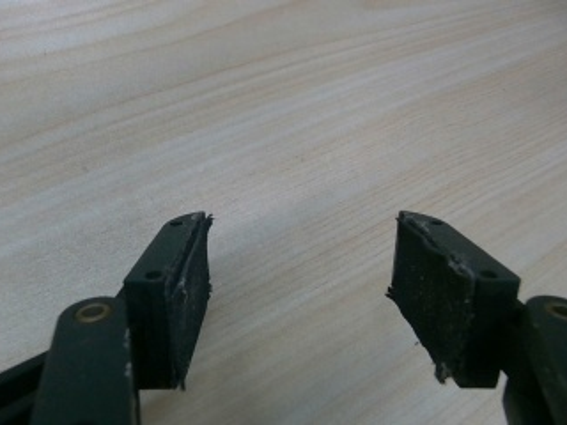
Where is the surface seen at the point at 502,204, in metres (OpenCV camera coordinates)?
(0.101, -0.004, 0.179)

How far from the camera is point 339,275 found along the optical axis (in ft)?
0.489

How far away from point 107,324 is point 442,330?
0.209 feet

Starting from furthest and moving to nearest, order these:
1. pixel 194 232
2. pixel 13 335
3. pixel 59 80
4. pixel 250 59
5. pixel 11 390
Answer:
pixel 250 59
pixel 59 80
pixel 13 335
pixel 194 232
pixel 11 390

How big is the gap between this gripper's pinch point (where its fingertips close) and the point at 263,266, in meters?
0.035

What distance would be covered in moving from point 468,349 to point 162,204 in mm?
109

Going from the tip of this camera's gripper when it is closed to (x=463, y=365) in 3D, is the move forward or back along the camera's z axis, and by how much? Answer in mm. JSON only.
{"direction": "back", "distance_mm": 41}

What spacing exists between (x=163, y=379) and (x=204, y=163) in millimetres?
94

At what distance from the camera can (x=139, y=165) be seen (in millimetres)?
144

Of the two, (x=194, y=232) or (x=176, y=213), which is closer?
(x=194, y=232)

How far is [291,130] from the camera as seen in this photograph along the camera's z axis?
0.540ft

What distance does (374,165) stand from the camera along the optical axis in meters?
0.169

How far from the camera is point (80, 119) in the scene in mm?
144

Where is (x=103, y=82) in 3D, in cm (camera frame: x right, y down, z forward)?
(-7.2, -5.2, 15.1)

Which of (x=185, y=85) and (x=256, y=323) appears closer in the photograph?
(x=256, y=323)

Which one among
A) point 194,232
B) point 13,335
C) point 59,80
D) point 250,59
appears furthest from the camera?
point 250,59

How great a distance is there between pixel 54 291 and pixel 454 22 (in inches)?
9.10

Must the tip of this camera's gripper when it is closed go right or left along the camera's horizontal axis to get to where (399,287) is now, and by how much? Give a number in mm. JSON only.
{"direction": "right", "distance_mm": 23}

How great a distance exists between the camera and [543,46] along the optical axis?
0.734 ft

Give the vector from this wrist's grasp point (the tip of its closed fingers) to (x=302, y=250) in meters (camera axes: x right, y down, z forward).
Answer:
(0.001, 0.007, 0.035)

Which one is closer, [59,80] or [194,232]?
[194,232]

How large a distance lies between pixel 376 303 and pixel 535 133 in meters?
0.130

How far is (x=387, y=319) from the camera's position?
0.148 meters

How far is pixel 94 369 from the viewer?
0.179 ft

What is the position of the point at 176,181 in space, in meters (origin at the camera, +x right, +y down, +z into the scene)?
(-0.041, -0.012, 0.145)

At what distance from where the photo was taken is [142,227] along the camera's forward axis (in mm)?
136

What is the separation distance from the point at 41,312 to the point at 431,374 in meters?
0.138
